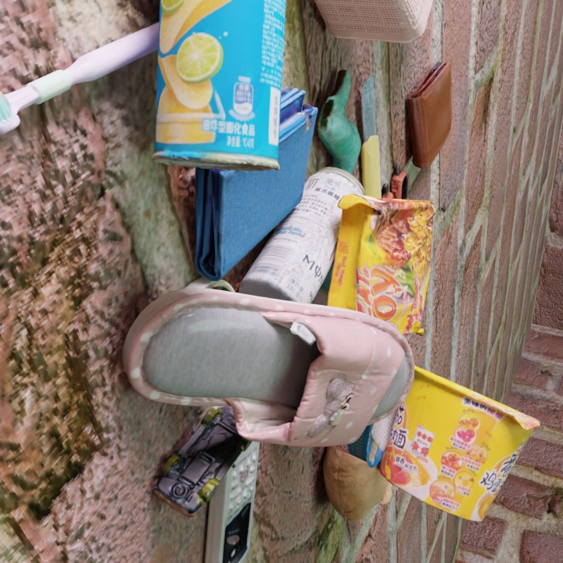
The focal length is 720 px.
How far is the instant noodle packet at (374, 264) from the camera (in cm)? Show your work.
Opposite edges: (419, 200), (403, 334)
Actual size ≈ 11.7 cm
Size in the image = √((419 − 403)² + (334 − 200)²) = 135 px
Distance from the camera = focal length × actual size / size in the image = 720 × 11.7 / 135 = 62.4 cm
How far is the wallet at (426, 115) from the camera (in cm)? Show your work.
Opposite edges: (430, 70), (430, 165)
Actual size ≈ 12.4 cm
Size in the image = 165 − 70 = 95 px
Distance from the camera = focal length × actual size / size in the image = 720 × 12.4 / 95 = 94.0 cm
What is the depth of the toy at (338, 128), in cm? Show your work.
Opposite edges: (338, 71), (353, 172)
Actual size ≈ 9.5 cm
Size in the image = √((353 − 338)² + (172 − 71)²) = 102 px
Distance from the camera = focal length × actual size / size in the image = 720 × 9.5 / 102 = 67.1 cm
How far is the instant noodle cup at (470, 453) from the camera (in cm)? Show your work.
Opposite edges: (396, 414), (513, 466)
Actual size ≈ 12.3 cm
Size in the image = √((513 − 396)² + (466 − 414)²) = 128 px
Distance from the camera = focal length × actual size / size in the image = 720 × 12.3 / 128 = 69.2 cm
